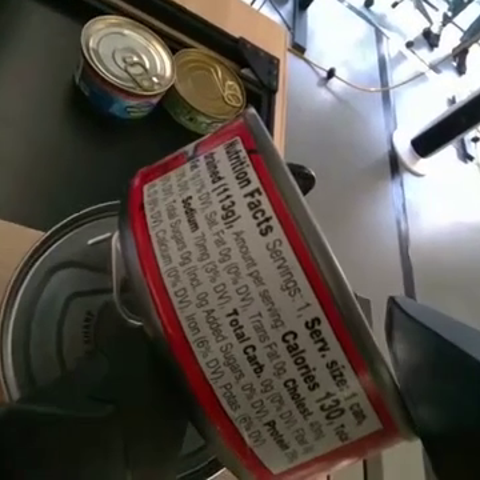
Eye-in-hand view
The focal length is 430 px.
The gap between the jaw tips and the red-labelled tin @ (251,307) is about 0.04 metres.
